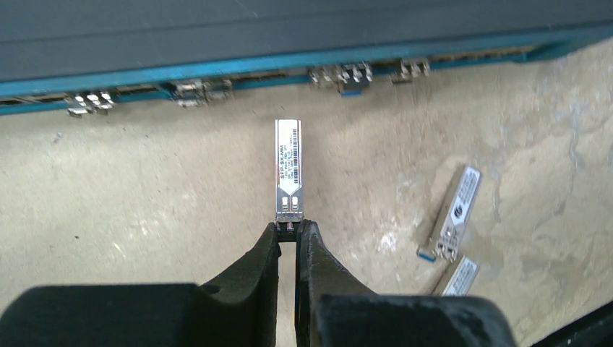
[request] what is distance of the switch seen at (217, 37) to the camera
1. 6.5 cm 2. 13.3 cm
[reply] 2.
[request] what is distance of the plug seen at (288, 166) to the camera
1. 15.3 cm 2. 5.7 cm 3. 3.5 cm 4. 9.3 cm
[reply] 1.
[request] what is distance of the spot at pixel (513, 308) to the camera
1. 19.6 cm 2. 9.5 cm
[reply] 1.
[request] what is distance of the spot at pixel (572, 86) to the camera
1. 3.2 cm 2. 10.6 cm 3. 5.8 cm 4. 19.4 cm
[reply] 4.
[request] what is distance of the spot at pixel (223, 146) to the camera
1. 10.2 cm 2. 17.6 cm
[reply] 2.
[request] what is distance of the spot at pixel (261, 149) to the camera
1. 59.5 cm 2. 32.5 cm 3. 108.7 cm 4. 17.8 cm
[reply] 4.
